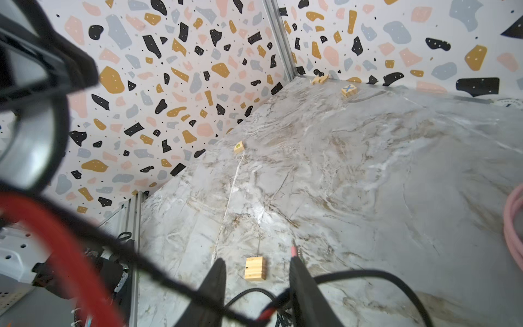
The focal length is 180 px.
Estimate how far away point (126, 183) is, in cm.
64.2
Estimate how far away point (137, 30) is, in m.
0.510
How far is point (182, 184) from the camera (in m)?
0.573
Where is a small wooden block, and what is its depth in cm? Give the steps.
Position in the image: (255, 269)
Endpoints: (245, 268), (266, 269)
Size in pixels = sqrt((266 - 245)**2 + (269 - 268)**2) = 21 px
Real size ~ 3.5 cm
Depth = focal length * real size / size in pixels = 180 * 3.5 / 21 = 30.0 cm
